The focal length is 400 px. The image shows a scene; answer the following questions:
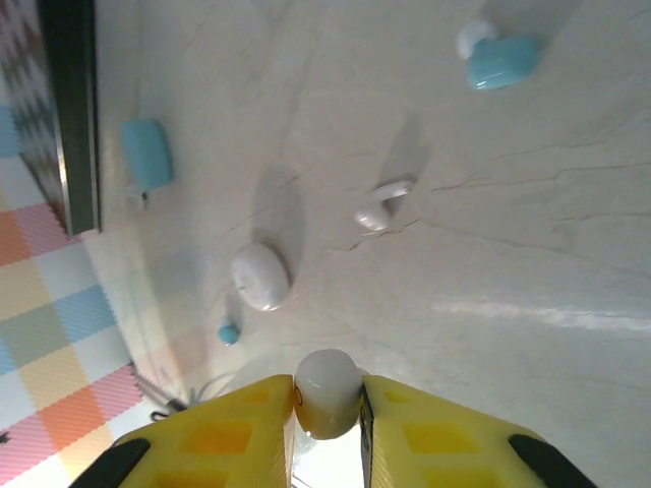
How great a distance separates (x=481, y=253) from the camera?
167mm

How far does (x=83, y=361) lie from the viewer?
2.478 feet

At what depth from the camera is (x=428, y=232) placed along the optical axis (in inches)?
7.17

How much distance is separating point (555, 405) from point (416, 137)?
0.417 feet

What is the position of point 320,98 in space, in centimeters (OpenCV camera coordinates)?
(0.0, -7.4, 19.9)

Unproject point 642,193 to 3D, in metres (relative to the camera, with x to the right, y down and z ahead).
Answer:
(0.099, -0.016, 0.121)

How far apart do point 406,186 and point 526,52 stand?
0.07 m

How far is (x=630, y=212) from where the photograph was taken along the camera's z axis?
0.411ft

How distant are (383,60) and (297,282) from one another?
15.1 cm

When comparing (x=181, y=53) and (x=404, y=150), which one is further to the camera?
(x=181, y=53)

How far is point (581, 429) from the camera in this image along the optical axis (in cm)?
16.2

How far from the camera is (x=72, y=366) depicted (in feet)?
2.44

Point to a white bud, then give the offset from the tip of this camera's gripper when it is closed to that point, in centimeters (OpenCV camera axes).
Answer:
(328, 388), offset (0.0, -0.5, -0.9)

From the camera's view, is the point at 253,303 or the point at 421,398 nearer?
the point at 421,398

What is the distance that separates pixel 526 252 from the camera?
0.15 meters

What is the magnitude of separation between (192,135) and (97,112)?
0.20m

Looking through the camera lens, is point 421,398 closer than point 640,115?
Yes

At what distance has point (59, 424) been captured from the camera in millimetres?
726
